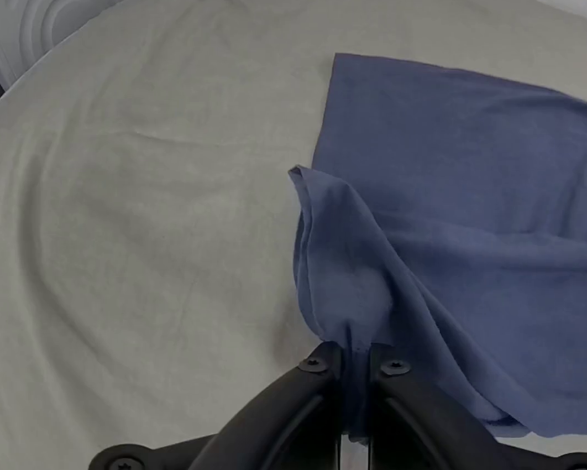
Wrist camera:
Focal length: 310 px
1. Report the depth difference of pixel (455, 154) with respect to pixel (327, 380). Round it.
13 cm
2. How much distance separates the camera from pixel (528, 6)? Round it.
46 cm
3. i need the depth for pixel (122, 412)
Round it.
15 cm
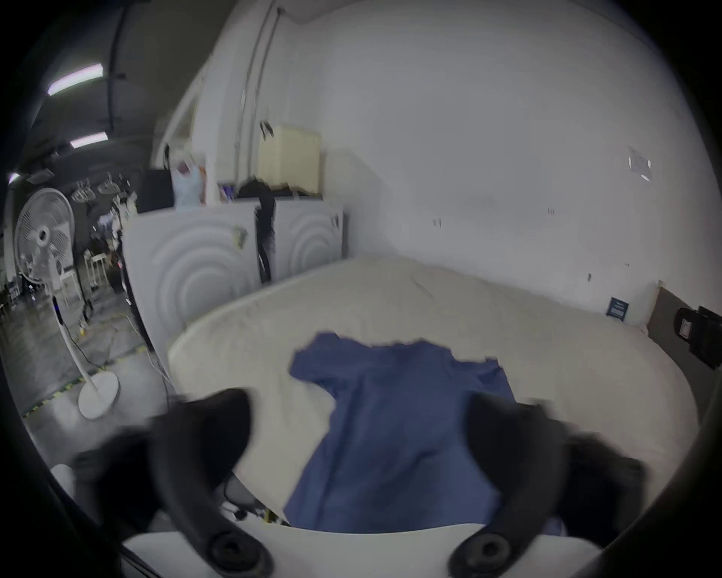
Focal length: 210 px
4. Report the depth difference of pixel (495, 243) with respect to pixel (310, 454). Round it.
78 cm
5. How much distance separates the camera from pixel (462, 125)? Round it.
89 cm
6. i need the depth for pixel (363, 107)
Round it.
114 cm
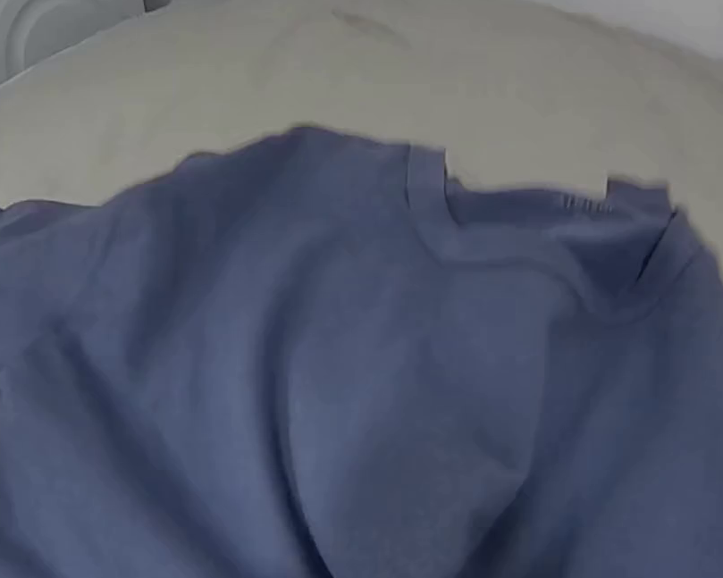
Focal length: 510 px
7. Report the depth difference of pixel (538, 273) with respect to pixel (23, 533). Round it.
7 cm
8. How much distance separates the camera from pixel (21, 369)? Round it.
19 cm
9. i need the depth for pixel (171, 469)
Round it.
16 cm
